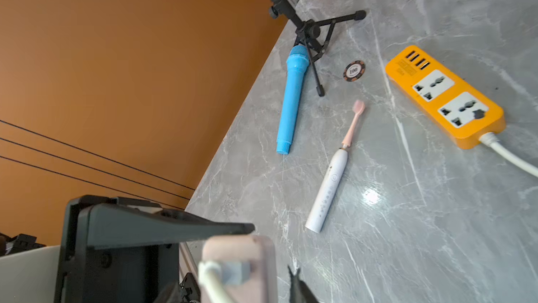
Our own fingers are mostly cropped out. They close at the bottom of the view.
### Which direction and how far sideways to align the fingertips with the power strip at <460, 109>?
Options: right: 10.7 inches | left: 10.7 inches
right: 10.7 inches

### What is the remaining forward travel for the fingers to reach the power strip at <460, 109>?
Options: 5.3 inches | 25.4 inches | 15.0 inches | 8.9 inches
8.9 inches

